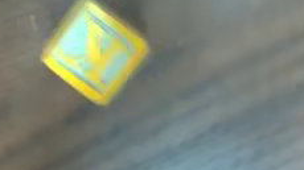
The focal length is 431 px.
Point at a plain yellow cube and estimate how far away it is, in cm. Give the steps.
Position in the image: (95, 50)
Endpoints: (59, 25), (129, 77)
Size in pixels = √((129 − 59)² + (77 − 25)²) = 87 px
True size ≈ 3.2 cm
Depth = focal length × true size / size in pixels = 431 × 3.2 / 87 = 15.9 cm
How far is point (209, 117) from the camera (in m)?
0.195
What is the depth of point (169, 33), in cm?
18.6
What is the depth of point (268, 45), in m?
0.185
